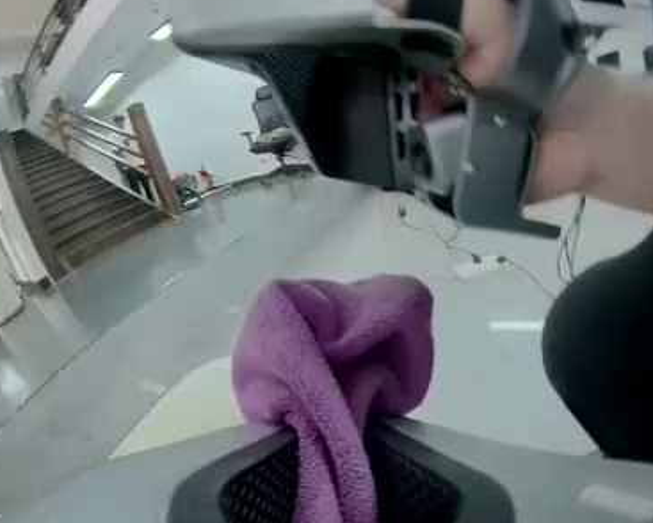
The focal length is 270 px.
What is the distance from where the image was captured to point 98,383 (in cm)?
56.8

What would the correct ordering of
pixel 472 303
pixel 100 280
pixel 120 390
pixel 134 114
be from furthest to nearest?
1. pixel 134 114
2. pixel 100 280
3. pixel 472 303
4. pixel 120 390

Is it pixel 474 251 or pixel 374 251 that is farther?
pixel 374 251

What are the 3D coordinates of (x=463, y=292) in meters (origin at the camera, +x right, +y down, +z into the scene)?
(0.506, 0.111, 0.917)

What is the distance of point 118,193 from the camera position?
9.169ft

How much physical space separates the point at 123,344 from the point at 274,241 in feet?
2.791

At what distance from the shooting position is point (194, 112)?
137.31 inches

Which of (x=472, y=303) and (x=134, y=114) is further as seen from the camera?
(x=134, y=114)

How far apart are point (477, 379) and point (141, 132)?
339.8 centimetres

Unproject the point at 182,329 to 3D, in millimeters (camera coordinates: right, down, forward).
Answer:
(-452, 209, 770)

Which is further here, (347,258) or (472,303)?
(347,258)

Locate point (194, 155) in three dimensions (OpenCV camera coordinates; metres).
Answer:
(-2.031, -1.654, 3.837)

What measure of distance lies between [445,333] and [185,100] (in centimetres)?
444.4

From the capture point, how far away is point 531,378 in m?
0.539

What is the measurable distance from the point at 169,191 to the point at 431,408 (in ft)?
10.720

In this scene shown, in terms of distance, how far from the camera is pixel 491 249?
1143mm

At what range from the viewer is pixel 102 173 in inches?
118.12

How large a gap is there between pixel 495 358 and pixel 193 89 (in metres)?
4.506

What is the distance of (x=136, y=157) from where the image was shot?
2870 millimetres

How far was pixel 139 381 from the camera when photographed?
23.45 inches

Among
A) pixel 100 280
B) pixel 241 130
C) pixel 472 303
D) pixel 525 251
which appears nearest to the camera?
pixel 472 303

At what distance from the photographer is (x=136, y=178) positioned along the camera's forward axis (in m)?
3.043

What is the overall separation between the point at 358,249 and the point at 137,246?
1716 millimetres
